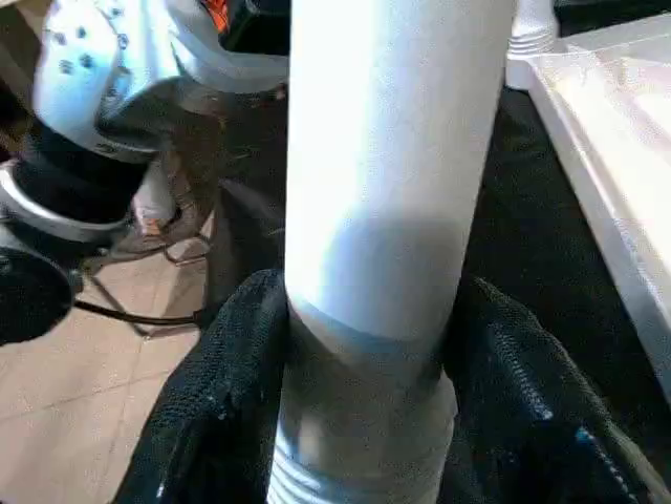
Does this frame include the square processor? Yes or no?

No.

